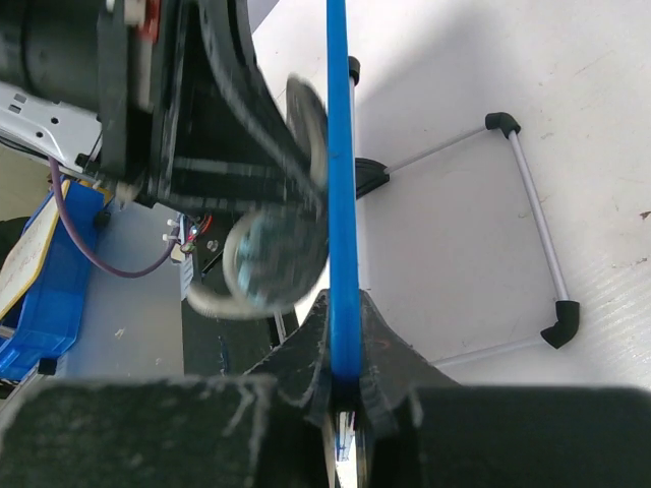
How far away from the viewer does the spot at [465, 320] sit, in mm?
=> around 250 millimetres
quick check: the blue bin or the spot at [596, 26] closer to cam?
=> the spot at [596, 26]
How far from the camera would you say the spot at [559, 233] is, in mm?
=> around 229 millimetres
